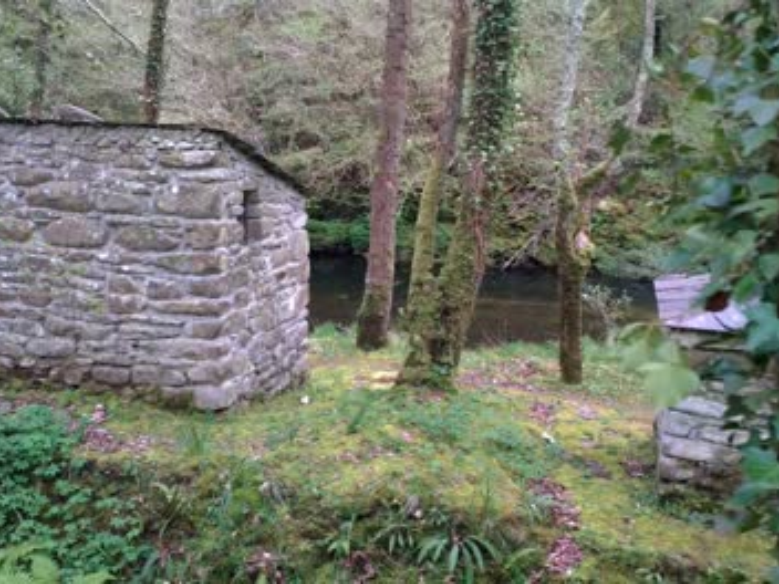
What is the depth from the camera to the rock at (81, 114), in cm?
600.4
